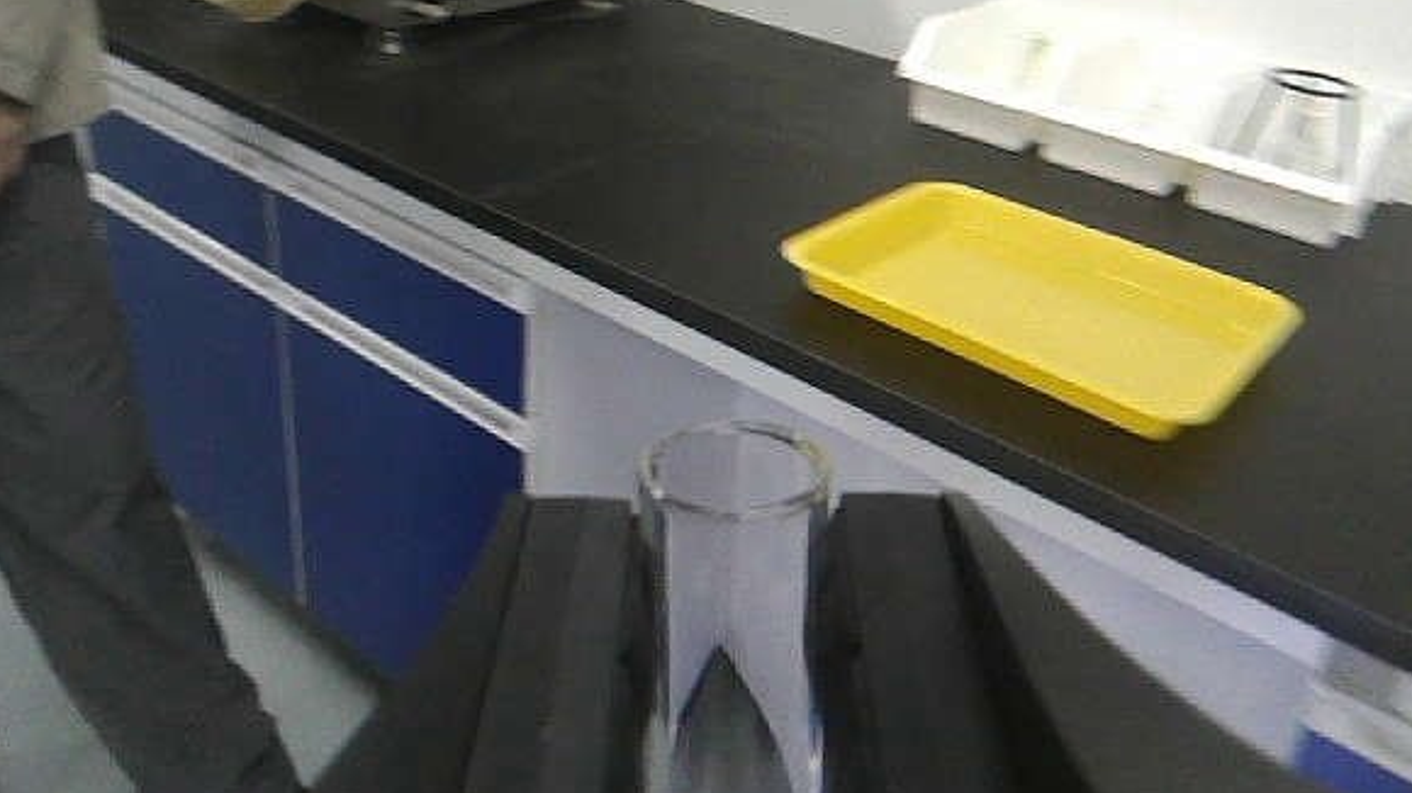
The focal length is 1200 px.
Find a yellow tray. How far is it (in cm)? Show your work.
Pixel: (1145, 336)
Edge pixels: (816, 226), (1250, 378)
Size in the image = sqrt((1250 - 816)^2 + (378 - 226)^2) = 460 px
True size: about 34.1 cm
Distance from the camera = focal length * true size / size in the image = 1200 * 34.1 / 460 = 89.0 cm
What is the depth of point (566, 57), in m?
1.471
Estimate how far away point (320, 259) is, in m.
1.271
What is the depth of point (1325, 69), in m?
1.298
